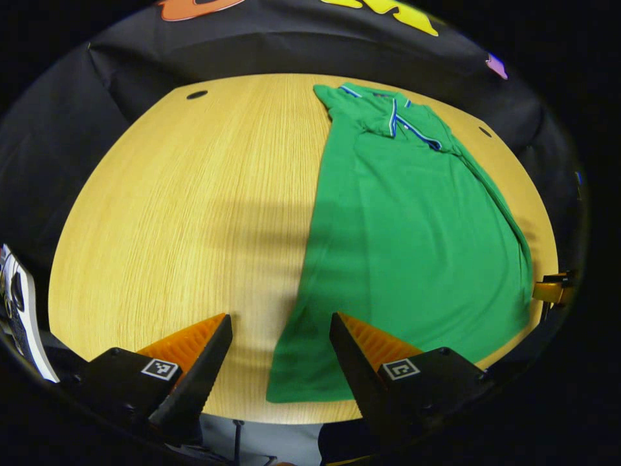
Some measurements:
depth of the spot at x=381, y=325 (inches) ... 6.3
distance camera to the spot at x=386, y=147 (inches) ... 10.3
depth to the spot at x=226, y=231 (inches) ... 7.4
